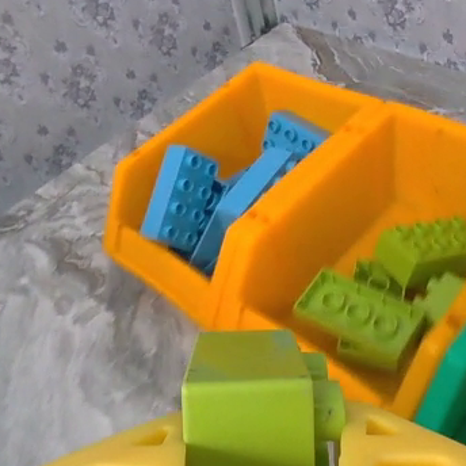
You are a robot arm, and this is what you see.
Query: Sanity check: how long is the blue brick at 176,217 really?
Result: Roughly 63 millimetres
Query: Give me the range from the camera to the lime green lego at 423,251.
Result: Roughly 296 millimetres
Query: Compute the depth of the blue brick at 176,217 in camera coordinates.
Result: Roughly 345 millimetres
Query: I'm about to grab the blue brick at 176,217. How wide is it?
Result: Roughly 38 millimetres
